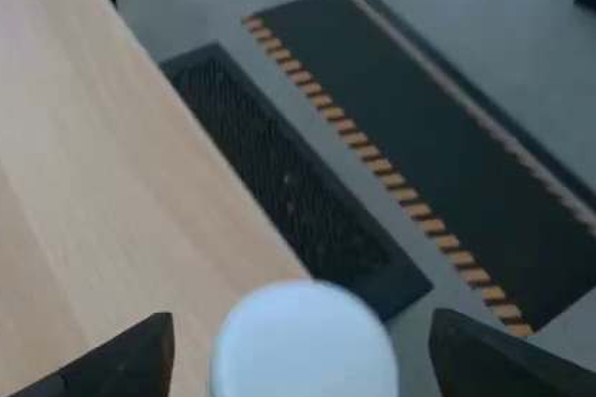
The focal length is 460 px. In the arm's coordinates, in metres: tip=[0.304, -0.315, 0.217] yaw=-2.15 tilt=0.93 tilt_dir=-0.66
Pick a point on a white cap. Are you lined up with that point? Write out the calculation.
White cap: at (302, 373)
Spot straight below the gripper: (303, 330)
Gap right in the image: about -0.001 m
Gap up in the image: about -0.010 m
Image right, in the arm's axes = (cos(yaw), sin(yaw)) = (cos(-2.15), sin(-2.15)) = (-0.547, -0.837)
Image up, in the arm's axes = (-sin(yaw), cos(yaw)) = (0.837, -0.547)
Move = gap right * image right + gap up * image up = -0.001 * (-0.547, -0.837) + (-0.010) * (0.837, -0.547) = (-0.008, 0.006) m
Goal = tip + move = (0.304, -0.315) + (-0.008, 0.006) = (0.296, -0.309) m
Length of the move = sqrt((-0.008)^2 + 0.006^2) = 0.010 m
Lined up (within 0.02 m)? 0.010 < 0.02, so yes
